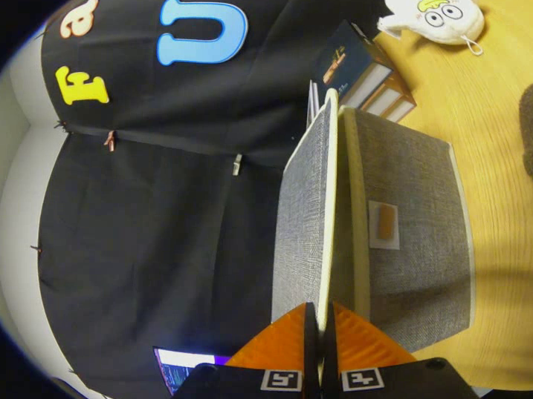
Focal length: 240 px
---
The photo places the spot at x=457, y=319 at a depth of 0.164 m.
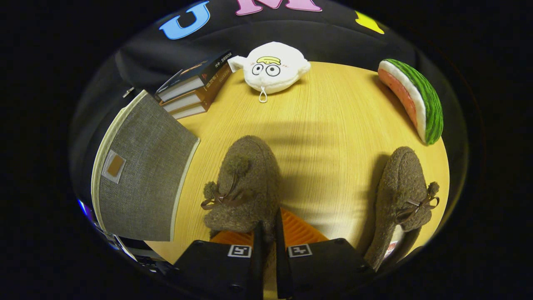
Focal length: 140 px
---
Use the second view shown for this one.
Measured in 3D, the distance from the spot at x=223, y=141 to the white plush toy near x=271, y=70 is 0.198 m.
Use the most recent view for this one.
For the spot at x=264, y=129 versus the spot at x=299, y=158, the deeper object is the spot at x=264, y=129.
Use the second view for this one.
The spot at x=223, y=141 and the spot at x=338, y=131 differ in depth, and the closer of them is the spot at x=338, y=131.
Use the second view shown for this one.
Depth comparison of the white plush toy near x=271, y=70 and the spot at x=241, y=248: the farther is the white plush toy near x=271, y=70.
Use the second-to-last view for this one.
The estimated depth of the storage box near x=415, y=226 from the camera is 0.185 m.
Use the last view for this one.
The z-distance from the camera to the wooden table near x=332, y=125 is 0.224 m.
